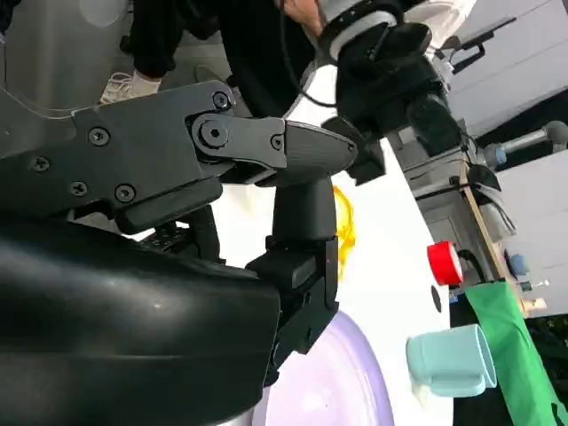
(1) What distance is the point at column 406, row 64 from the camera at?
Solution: 278 millimeters
